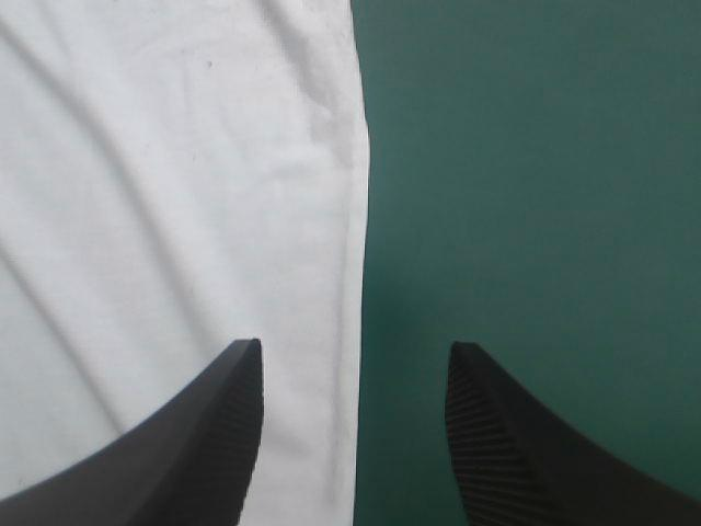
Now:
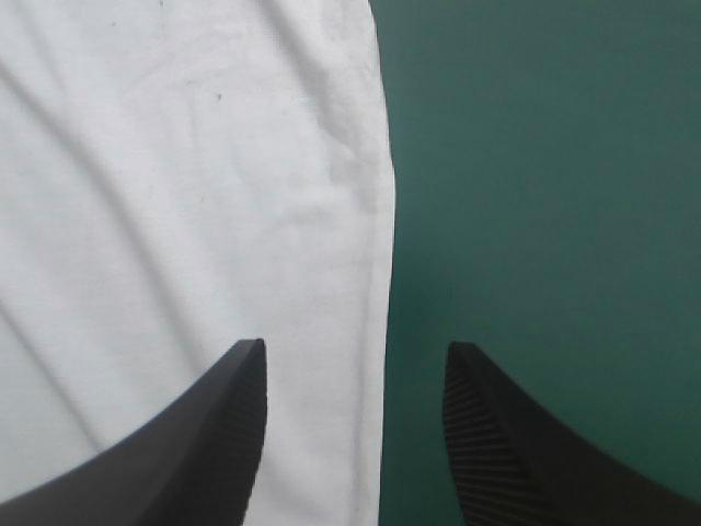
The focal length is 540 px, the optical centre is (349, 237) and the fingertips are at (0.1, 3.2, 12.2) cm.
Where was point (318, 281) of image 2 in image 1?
[299, 231]
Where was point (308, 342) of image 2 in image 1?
[291, 289]
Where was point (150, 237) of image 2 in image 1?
[146, 191]
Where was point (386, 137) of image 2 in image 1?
[360, 98]
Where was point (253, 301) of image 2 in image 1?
[241, 251]
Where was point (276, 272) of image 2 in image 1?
[261, 224]
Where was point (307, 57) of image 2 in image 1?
[289, 26]
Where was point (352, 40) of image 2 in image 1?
[329, 10]
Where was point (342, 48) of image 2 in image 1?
[320, 18]
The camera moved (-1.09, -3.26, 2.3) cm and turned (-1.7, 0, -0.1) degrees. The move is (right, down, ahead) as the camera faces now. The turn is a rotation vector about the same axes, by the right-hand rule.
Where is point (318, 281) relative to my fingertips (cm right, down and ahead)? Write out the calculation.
Same point in image 1: (299, 231)
Lens distortion: small
Corrected for the turn = (299, 231) rotated by (1.7, 0, 0.1) degrees = (299, 215)
Parallax in y = 215 − 281 = -66 px
Pixels from centre = 215 − 237 = -22 px
Depth = (focal length × move down − pixels from centre × move ahead) ÷ parallax = (540 × (-3.26) − (-22) × 2.3) ÷ (-66) = (-1760.4 − (-50.6)) ÷ (-66) = -1709.8 ÷ (-66) = 25.9 cm
Right of the camera = (x − centre x) × depth ÷ focal length = (318 − 349) × 25.9 ÷ 540 = -1.5 cm
Down from the camera = (y − centre y) × depth ÷ focal length = (281 − 237) × 25.9 ÷ 540 = 2.1 cm
From the fingertips = (right, down, depth) − fingertips = (-1.5, 2.1, 25.9) − (0.1, 3.2, 12.2) = (-1.6, -1.1, 13.7) cm
Between the fingers? no
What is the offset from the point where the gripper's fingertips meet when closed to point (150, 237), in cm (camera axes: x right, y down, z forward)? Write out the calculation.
Same point in image 1: (146, 191)
Lens distortion: small
Corrected for the turn = (146, 191) rotated by (1.7, 0, 0.1) degrees = (145, 174)
Parallax in y = 174 − 237 = -63 px
Pixels from centre = 174 − 237 = -63 px
Depth = (focal length × move down − pixels from centre × move ahead) ÷ parallax = (540 × (-3.26) − (-63) × 2.3) ÷ (-63) = (-1760.4 − (-144.9)) ÷ (-63) = -1615.5 ÷ (-63) = 25.6 cm
Right of the camera = (x − centre x) × depth ÷ focal length = (150 − 349) × 25.6 ÷ 540 = -9.4 cm
Down from the camera = (y − centre y) × depth ÷ focal length = (237 − 237) × 25.6 ÷ 540 = 0.0 cm
From the fingertips = (right, down, depth) − fingertips = (-9.4, 0.0, 25.6) − (0.1, 3.2, 12.2) = (-9.5, -3.2, 13.4) cm
Between the fingers? no
